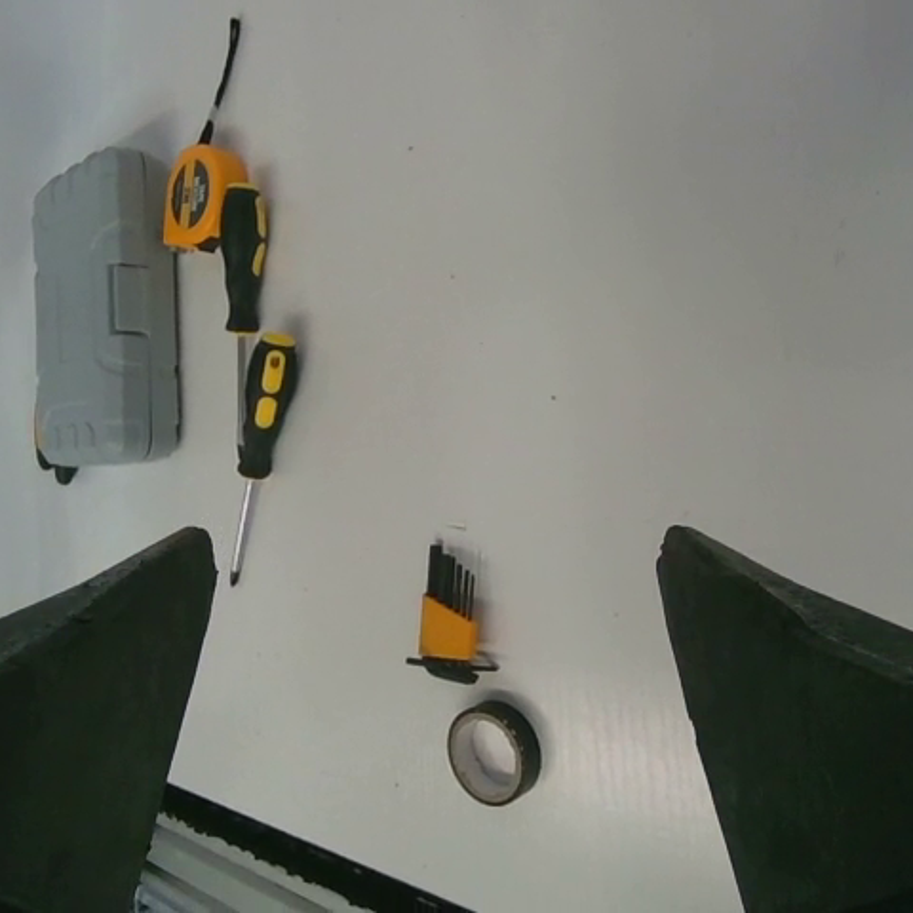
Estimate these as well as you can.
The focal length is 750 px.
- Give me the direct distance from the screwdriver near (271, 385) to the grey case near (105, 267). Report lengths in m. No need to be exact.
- It comes to 0.15m.
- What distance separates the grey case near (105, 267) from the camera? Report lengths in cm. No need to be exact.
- Estimated at 45cm.
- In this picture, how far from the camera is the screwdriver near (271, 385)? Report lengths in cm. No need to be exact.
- It's about 40cm away.
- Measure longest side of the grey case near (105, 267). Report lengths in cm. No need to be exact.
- About 19cm.
